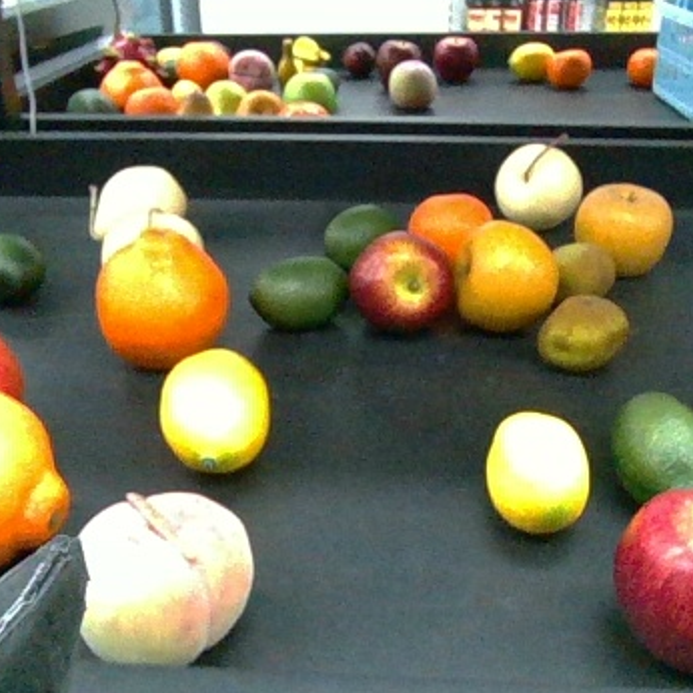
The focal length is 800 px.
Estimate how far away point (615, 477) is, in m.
0.487
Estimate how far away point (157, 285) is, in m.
0.572
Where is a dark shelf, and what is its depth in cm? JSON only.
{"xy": [357, 425], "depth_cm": 54.7}
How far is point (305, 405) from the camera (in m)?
0.569
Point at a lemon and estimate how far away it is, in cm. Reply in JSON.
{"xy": [537, 471], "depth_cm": 42.4}
